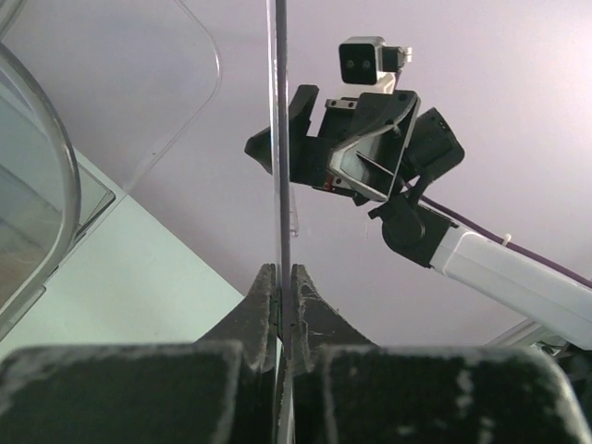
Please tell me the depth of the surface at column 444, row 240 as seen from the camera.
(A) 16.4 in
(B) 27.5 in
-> A
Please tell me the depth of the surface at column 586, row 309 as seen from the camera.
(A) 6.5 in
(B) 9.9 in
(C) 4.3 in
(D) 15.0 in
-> D
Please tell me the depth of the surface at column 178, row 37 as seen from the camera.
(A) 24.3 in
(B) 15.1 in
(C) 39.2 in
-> A
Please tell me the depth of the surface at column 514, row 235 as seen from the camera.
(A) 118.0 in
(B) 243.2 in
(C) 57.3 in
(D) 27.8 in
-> D
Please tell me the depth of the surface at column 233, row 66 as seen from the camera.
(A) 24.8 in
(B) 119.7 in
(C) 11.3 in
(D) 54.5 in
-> A
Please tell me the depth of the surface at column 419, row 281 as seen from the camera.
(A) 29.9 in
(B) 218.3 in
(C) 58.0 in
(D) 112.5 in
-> A
